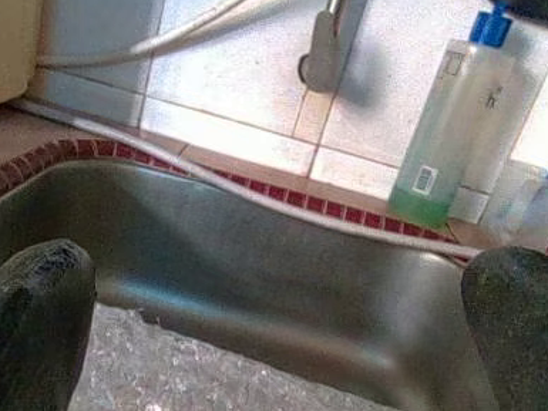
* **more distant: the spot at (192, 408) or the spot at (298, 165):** the spot at (298, 165)
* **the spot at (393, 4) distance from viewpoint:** 56.0 centimetres
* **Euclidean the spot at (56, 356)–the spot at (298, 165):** 53.5 centimetres
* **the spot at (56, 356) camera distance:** 7.9 centimetres
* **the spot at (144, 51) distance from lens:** 56.7 centimetres
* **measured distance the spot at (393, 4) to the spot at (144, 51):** 24.4 centimetres
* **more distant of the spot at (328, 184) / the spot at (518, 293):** the spot at (328, 184)
